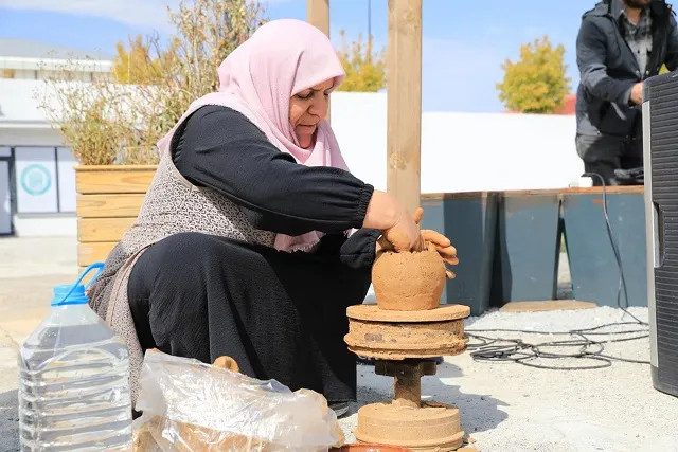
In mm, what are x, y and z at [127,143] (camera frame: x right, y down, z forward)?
(-1661, -649, 6766)

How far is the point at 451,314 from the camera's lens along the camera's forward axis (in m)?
2.65

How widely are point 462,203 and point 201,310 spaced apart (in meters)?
3.48

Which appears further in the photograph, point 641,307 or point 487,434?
point 641,307

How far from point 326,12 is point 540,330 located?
2424 mm

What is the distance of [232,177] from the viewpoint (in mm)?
2730

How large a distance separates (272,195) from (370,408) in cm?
78

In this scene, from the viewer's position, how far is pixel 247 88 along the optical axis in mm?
3094

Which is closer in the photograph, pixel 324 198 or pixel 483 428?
pixel 324 198

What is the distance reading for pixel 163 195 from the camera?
3.06 m

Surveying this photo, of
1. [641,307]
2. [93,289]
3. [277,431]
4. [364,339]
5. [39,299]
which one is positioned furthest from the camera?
[39,299]

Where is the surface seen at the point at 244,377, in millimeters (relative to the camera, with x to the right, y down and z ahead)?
(-259, 414, 2355)

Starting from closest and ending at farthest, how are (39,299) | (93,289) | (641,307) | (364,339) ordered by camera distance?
(364,339) → (93,289) → (641,307) → (39,299)

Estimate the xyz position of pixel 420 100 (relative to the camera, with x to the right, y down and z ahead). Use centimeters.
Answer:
(44, -69, 471)

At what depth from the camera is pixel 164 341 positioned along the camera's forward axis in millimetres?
2896

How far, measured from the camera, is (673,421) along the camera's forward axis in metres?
3.27

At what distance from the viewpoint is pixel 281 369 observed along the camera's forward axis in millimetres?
3209

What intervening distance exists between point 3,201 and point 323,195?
73.3 ft

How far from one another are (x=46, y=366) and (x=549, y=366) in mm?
2785

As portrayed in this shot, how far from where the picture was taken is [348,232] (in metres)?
3.40

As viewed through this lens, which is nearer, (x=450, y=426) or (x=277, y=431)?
(x=277, y=431)

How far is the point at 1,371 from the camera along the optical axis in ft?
14.4

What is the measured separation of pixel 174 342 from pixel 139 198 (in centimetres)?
315
